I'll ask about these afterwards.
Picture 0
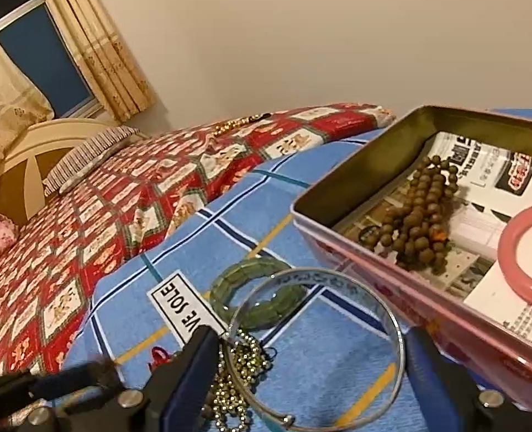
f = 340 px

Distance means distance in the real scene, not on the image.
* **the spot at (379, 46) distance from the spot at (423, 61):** 20 cm
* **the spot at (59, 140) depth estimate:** 177 cm
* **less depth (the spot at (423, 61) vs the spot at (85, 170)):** the spot at (423, 61)
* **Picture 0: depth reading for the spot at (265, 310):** 20 cm
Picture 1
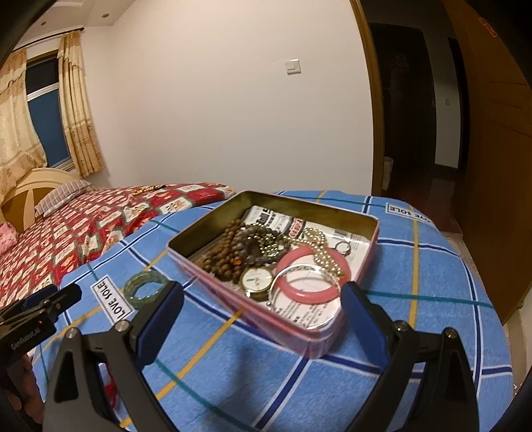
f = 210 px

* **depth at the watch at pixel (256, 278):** 20 cm
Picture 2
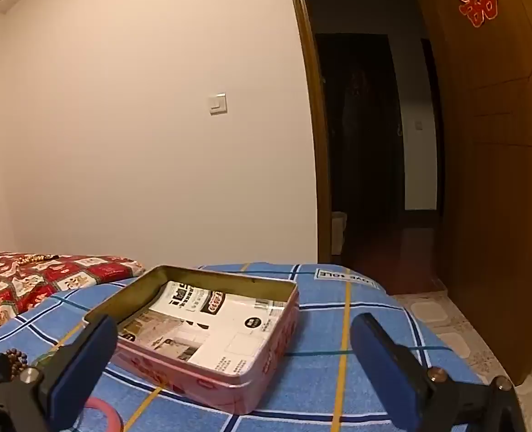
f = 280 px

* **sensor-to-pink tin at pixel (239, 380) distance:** 17 cm
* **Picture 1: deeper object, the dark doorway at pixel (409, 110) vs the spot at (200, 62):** the dark doorway at pixel (409, 110)
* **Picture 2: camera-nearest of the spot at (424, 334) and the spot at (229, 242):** the spot at (424, 334)
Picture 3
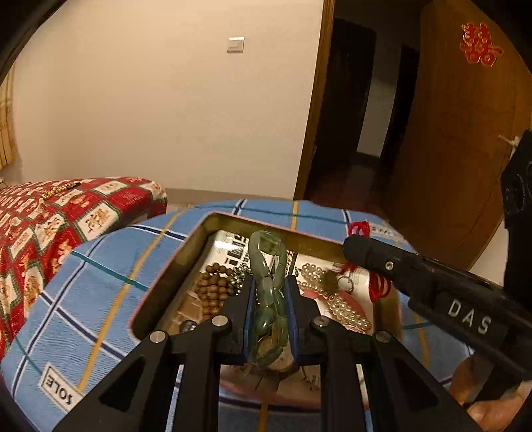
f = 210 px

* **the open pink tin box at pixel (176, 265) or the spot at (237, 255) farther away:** the spot at (237, 255)
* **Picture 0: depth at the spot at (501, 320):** 13 cm
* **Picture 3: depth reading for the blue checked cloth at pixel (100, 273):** 16 cm
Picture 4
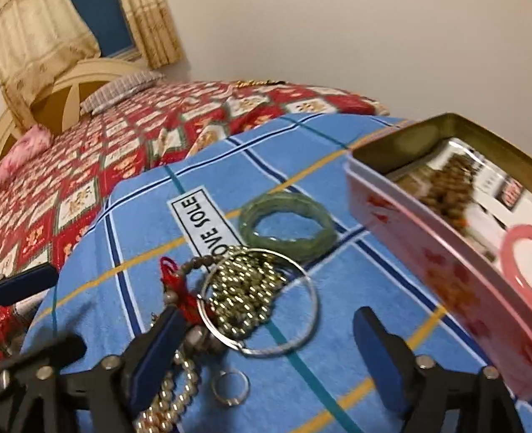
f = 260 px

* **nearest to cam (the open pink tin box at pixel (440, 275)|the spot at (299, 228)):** the open pink tin box at pixel (440, 275)
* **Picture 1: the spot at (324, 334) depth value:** 11 cm
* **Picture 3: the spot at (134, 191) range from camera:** 37 cm
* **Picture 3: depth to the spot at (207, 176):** 124 cm
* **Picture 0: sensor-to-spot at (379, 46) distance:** 122 cm
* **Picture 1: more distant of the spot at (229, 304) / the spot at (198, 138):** the spot at (198, 138)
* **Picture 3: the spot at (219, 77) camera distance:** 85 cm
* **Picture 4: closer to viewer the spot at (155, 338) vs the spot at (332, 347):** the spot at (155, 338)
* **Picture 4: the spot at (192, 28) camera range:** 168 cm
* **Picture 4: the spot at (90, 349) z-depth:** 12 cm
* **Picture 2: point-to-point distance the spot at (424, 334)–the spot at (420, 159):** 287 cm
